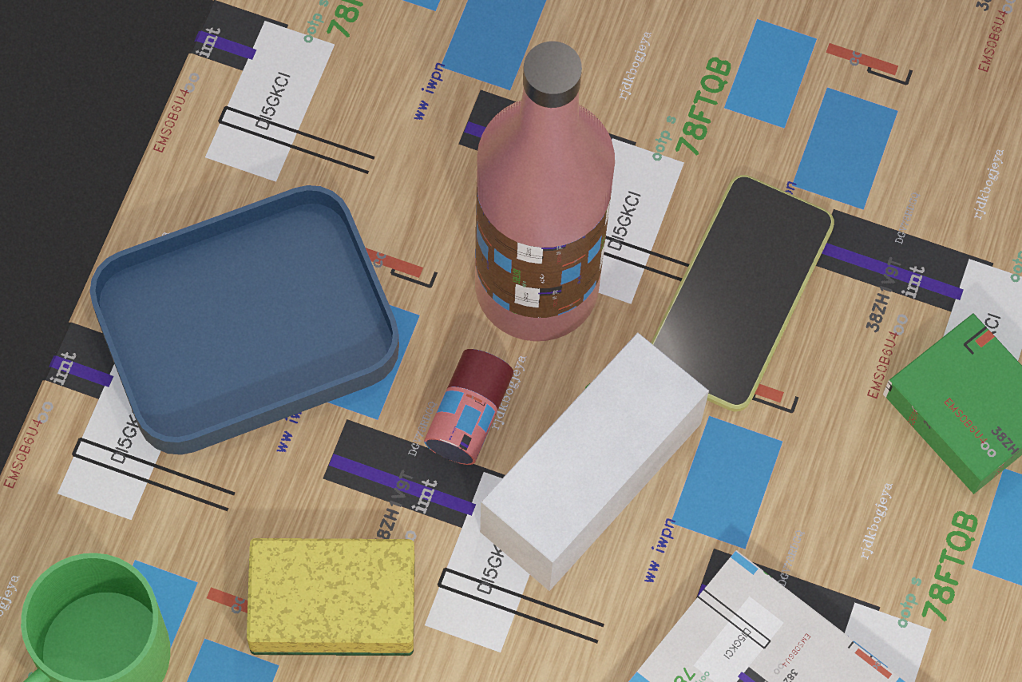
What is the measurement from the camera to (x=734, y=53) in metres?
1.84

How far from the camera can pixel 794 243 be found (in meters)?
1.79

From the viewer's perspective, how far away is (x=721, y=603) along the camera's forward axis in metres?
1.69

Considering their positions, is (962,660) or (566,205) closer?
(566,205)

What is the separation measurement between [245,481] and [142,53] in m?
0.96

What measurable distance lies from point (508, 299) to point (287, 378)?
0.477ft

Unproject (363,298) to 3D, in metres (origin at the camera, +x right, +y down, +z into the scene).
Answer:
(-0.089, -0.026, 1.775)

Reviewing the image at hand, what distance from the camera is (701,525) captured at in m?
1.73

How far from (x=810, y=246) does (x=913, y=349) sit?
8.9 centimetres

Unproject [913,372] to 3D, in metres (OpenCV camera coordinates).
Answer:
(0.239, 0.019, 1.739)

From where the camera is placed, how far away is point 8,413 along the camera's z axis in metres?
2.49

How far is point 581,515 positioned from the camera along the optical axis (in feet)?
5.47

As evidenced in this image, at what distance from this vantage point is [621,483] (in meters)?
1.68

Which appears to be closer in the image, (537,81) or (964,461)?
(537,81)

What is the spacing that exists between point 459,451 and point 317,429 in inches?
3.58

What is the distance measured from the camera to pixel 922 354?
1743 millimetres
